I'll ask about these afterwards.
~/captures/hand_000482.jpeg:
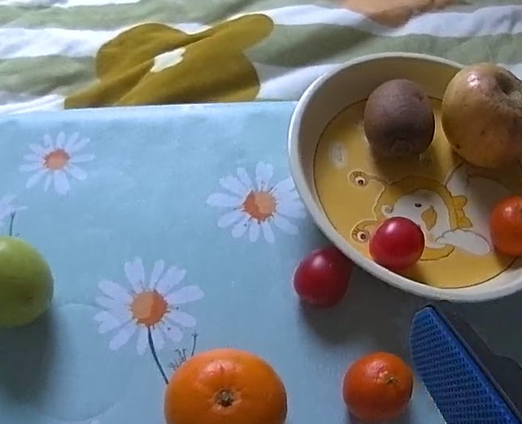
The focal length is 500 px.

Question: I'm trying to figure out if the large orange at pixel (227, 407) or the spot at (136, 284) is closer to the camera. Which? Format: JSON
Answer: {"answer": "large orange at pixel (227, 407)"}

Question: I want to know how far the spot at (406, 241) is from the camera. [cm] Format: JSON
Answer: {"answer_cm": 27.6}

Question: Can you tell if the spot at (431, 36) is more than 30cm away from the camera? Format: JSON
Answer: {"answer": true}

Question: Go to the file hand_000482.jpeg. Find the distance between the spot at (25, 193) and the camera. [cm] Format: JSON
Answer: {"answer_cm": 31.4}

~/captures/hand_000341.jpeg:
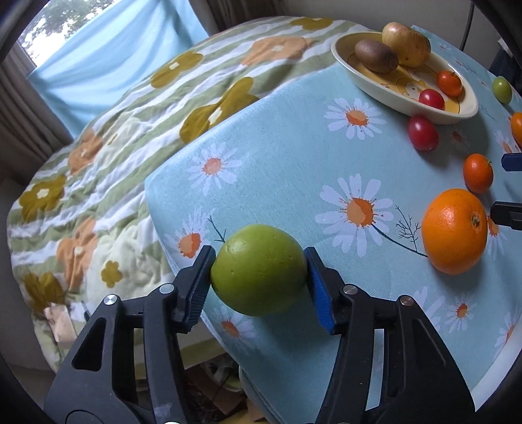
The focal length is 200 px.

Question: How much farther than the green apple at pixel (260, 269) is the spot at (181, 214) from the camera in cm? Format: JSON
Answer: {"answer_cm": 7.8}

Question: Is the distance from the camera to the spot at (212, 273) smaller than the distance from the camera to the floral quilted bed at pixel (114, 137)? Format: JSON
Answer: {"answer": true}

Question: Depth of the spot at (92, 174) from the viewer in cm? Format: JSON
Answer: {"answer_cm": 57.3}

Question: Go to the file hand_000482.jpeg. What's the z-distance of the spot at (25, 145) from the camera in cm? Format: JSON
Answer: {"answer_cm": 33.6}

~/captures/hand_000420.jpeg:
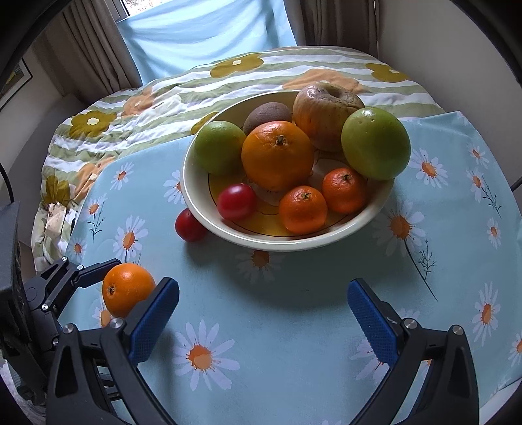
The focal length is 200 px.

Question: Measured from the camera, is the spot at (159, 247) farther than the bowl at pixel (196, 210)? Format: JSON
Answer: {"answer": true}

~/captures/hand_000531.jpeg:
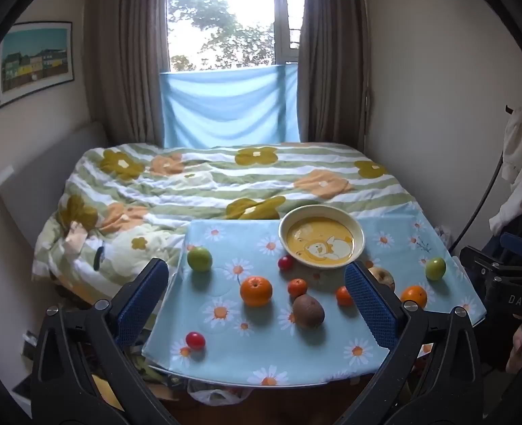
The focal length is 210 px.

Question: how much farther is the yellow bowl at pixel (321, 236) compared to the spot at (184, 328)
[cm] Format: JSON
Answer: {"answer_cm": 16.7}

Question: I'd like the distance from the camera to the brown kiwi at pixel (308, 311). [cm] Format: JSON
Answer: {"answer_cm": 30.8}

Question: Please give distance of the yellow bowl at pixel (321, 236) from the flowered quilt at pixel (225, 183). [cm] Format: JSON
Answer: {"answer_cm": 69.4}

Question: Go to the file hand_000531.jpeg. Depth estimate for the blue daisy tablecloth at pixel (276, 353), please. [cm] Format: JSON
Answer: {"answer_cm": 28.3}

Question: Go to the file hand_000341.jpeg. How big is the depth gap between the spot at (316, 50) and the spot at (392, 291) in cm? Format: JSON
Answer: {"answer_cm": 44.3}

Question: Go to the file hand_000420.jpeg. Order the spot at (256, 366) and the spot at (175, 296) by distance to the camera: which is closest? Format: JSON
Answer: {"answer": "spot at (175, 296)"}

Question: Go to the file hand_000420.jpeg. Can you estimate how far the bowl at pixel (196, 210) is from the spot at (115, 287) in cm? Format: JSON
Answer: {"answer_cm": 9.8}

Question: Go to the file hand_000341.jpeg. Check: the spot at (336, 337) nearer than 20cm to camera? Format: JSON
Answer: {"answer": true}

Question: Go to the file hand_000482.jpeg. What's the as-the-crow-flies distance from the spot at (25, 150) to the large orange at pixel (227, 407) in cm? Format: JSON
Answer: {"answer_cm": 23.9}

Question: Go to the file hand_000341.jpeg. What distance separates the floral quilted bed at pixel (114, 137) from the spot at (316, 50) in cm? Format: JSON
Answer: {"answer_cm": 81.6}

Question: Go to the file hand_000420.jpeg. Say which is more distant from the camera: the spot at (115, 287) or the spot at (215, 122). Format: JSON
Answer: {"answer": "spot at (215, 122)"}

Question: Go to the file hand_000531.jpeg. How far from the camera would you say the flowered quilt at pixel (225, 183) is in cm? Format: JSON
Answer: {"answer_cm": 106.0}

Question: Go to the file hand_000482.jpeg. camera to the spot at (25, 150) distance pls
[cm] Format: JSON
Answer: {"answer_cm": 33.4}

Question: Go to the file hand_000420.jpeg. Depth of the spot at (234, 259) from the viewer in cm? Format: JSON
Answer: {"answer_cm": 16.8}

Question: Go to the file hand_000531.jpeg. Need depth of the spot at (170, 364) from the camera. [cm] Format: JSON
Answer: {"answer_cm": 25.2}

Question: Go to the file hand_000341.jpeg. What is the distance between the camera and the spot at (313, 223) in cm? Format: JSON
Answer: {"answer_cm": 13.7}

